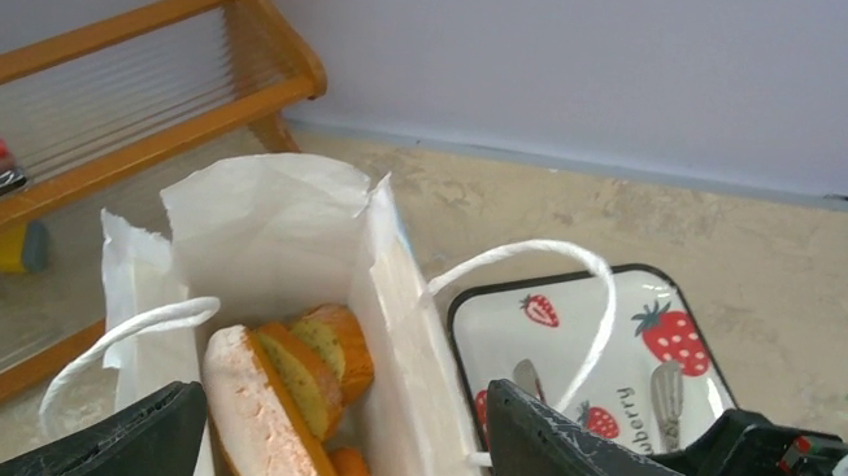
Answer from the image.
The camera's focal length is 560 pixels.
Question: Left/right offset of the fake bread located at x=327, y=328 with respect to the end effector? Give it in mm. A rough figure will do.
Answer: Left 23 mm

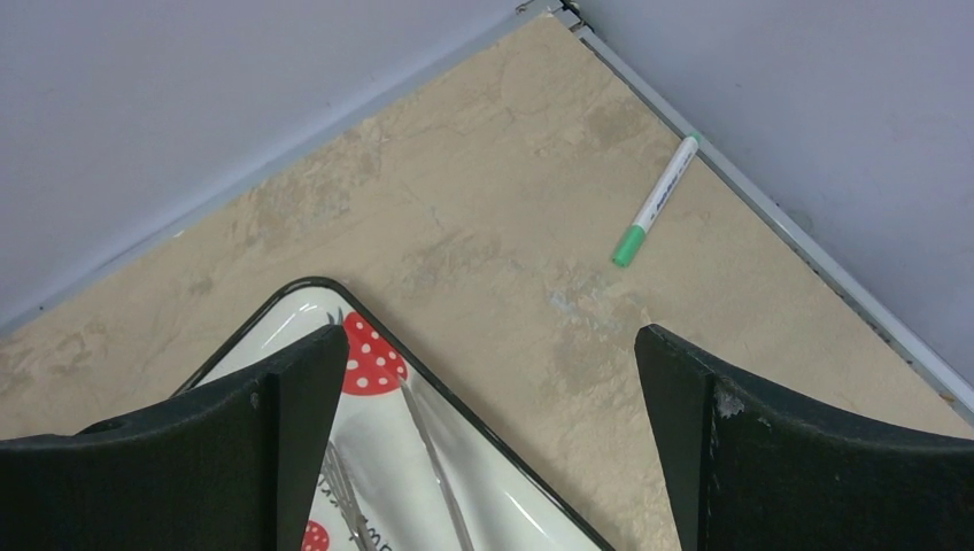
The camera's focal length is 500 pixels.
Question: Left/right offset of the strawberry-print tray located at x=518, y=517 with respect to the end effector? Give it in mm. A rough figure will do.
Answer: Right 15 mm

